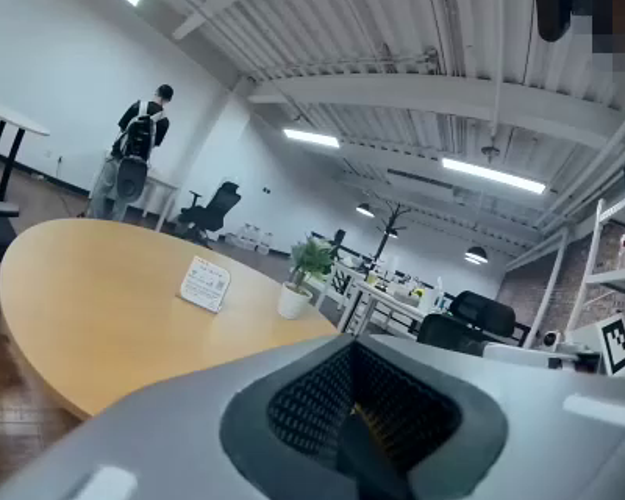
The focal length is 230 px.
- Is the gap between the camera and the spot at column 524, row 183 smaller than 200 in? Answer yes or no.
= yes
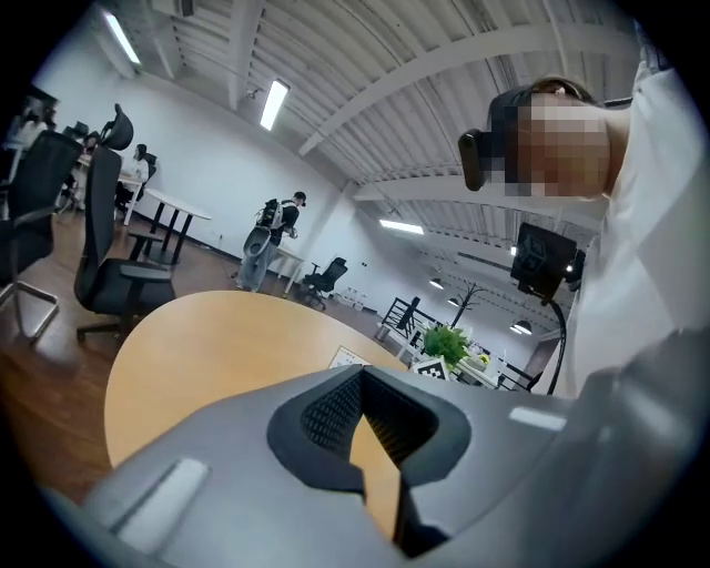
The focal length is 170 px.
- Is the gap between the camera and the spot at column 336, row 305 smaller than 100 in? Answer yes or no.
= no
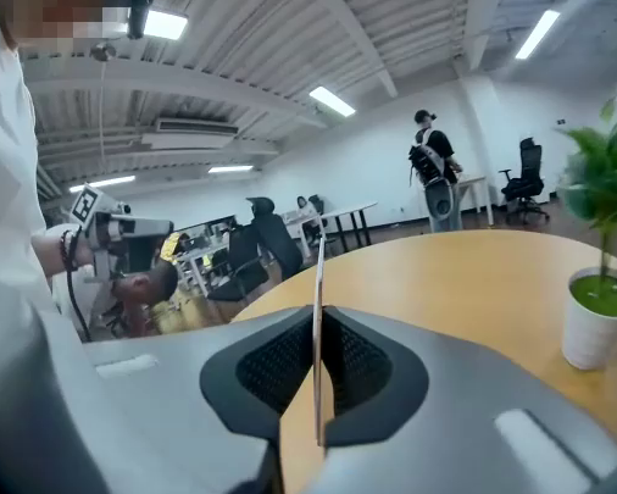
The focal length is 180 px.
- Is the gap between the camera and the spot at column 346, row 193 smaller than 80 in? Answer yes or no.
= no
